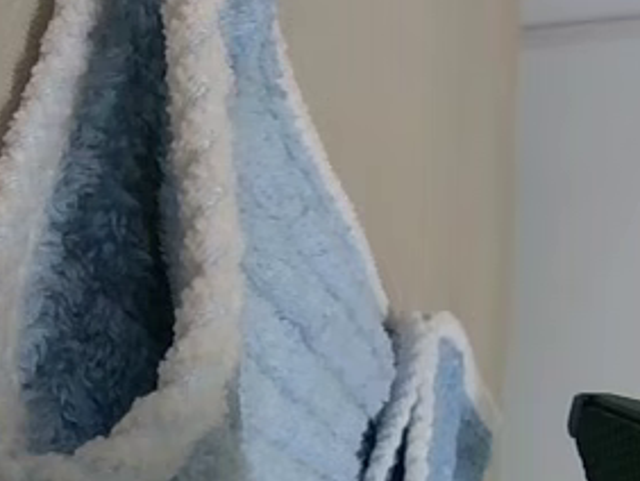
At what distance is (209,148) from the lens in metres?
0.102

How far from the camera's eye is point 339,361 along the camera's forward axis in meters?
0.195

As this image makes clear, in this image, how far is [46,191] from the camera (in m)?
0.101

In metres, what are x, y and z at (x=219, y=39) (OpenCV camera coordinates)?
(-0.012, -0.023, 0.108)

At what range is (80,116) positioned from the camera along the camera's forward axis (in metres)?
0.107

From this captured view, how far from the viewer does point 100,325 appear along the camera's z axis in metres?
0.106

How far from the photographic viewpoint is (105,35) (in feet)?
0.365

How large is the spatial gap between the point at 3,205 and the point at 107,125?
1.9cm

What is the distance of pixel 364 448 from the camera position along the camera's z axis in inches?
8.34

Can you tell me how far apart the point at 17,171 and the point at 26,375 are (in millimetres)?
23

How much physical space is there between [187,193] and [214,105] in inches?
0.44

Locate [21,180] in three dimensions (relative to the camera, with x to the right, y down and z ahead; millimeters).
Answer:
(-33, -7, 98)

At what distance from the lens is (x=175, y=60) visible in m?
0.106

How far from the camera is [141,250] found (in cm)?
11.2

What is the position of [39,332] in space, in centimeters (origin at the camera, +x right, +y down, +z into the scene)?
(-3.1, 1.0, 9.7)
